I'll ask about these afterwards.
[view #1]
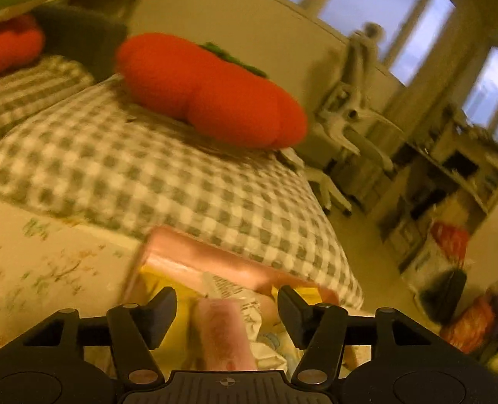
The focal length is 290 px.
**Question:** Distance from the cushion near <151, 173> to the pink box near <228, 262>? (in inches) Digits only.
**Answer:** 5.4

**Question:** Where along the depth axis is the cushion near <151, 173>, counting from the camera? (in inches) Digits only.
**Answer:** 12.5

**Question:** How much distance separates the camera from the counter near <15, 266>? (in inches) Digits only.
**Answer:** 7.8

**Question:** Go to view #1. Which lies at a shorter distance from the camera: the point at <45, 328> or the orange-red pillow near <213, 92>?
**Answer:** point at <45, 328>

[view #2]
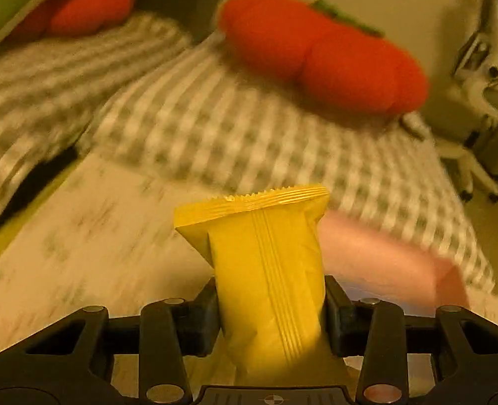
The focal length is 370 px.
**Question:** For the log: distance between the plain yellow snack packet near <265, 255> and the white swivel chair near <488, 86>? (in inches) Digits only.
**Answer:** 64.0

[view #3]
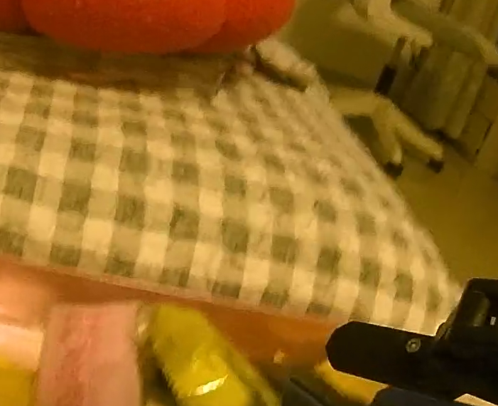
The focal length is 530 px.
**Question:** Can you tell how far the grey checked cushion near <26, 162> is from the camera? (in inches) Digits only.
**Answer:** 10.4

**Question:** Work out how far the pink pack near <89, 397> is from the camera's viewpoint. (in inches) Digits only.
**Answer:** 6.1

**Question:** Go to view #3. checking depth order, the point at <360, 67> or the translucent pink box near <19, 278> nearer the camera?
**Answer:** translucent pink box near <19, 278>

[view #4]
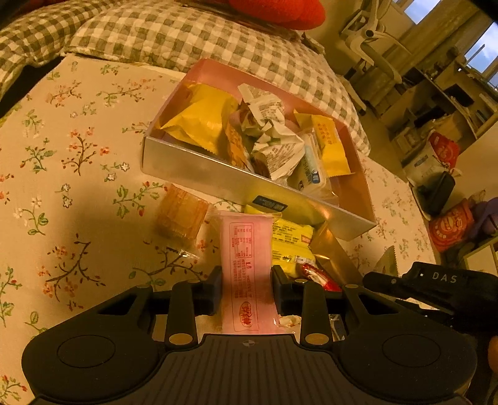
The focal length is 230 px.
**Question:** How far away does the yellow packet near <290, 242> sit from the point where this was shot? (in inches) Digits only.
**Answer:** 7.9

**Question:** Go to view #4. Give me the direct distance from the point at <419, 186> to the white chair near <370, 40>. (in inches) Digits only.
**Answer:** 42.2

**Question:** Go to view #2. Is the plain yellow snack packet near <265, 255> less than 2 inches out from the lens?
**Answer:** No

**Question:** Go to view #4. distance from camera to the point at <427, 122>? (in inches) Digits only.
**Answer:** 50.2

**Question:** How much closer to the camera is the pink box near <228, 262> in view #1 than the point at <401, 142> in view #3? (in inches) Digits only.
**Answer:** 57.1

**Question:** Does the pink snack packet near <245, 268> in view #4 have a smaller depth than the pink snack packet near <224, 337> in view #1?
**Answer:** Yes

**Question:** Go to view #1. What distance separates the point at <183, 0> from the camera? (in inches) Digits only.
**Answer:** 61.8

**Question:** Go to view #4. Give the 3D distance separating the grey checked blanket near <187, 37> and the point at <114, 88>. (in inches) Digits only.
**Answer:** 5.2

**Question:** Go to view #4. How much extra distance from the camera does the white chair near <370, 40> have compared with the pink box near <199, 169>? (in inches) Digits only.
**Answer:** 31.9

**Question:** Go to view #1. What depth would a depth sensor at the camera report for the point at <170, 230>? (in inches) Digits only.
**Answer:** 11.9

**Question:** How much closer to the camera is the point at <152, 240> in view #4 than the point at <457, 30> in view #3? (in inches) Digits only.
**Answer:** 49.7

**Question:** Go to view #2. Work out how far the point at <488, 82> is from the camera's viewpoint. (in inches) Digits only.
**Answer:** 49.8

